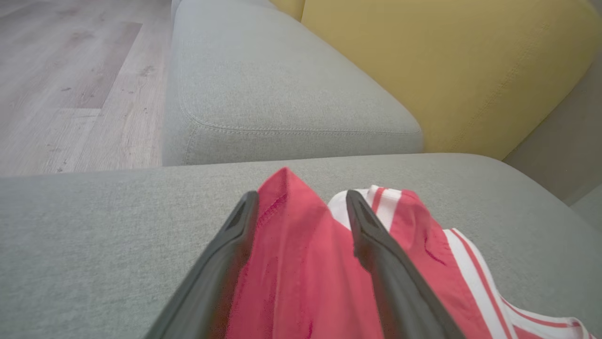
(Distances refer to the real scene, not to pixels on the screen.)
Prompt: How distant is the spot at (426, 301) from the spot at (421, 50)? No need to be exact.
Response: Roughly 71 cm in a straight line.

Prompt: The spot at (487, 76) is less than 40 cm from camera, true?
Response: no

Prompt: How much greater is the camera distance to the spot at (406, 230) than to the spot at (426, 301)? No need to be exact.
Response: 7 cm more distance.

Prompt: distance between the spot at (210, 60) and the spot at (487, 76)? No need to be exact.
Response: About 58 cm.

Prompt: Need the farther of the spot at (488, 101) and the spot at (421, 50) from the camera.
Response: That's the spot at (421, 50).

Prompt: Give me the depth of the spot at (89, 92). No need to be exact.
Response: It's 85 cm away.

